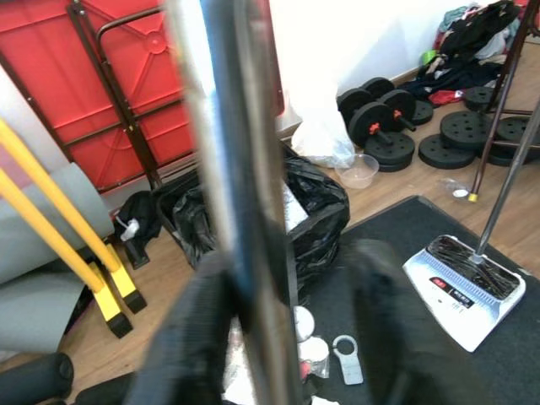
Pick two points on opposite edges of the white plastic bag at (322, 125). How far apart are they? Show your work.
Actual span ≈ 31.3 cm
Opposite edges: (321, 86), (324, 165)
Span in pixels = sqrt((324 - 321)^2 + (165 - 86)^2) = 79 px
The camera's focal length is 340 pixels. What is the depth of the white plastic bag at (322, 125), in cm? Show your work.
Depth = focal length * actual span / span in pixels = 340 * 31.3 / 79 = 134.7 cm
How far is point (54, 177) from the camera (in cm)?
101.1
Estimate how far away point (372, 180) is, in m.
1.296
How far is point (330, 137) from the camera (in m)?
1.339
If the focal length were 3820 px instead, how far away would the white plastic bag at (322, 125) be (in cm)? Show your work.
Depth = focal length * actual span / span in pixels = 3820 * 31.3 / 79 = 1513.5 cm
